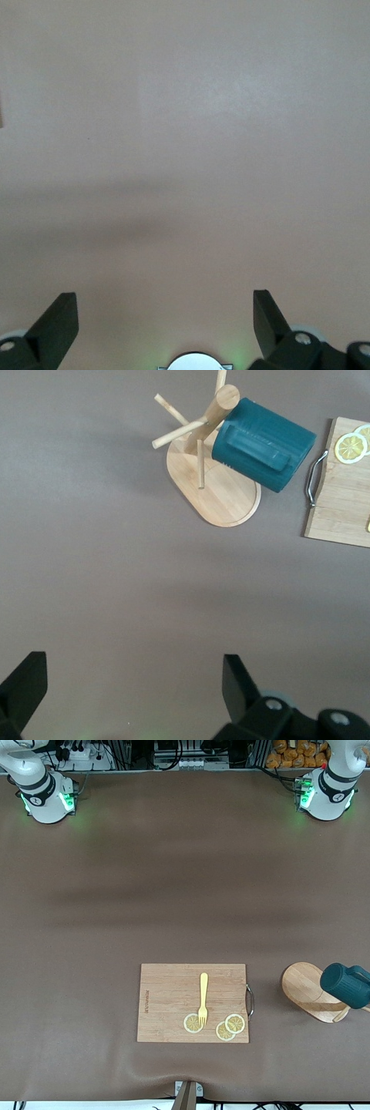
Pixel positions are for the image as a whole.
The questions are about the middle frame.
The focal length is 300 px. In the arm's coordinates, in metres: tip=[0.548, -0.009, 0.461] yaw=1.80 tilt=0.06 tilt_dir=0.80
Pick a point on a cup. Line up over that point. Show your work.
Cup: pixel (263, 434)
Spot straight below the gripper: (142, 557)
Offset right in the picture ~ 0.140 m
Offset up in the picture ~ 0.172 m
Picture right, in the arm's axes = (cos(yaw), sin(yaw)) = (cos(1.80), sin(1.80)) = (-0.227, 0.974)
Picture up, in the arm's axes = (-sin(yaw), cos(yaw)) = (-0.974, -0.227)
Move = offset right * picture right + offset up * picture up = 0.140 * (-0.227, 0.974) + 0.172 * (-0.974, -0.227) = (-0.199, 0.097) m
Goal = tip + move = (0.548, -0.009) + (-0.199, 0.097) = (0.349, 0.088) m
Length of the move = sqrt((-0.199)**2 + 0.097**2) = 0.221 m
Already lined up (within 0.02 m)? 0.221 >= 0.02, so no
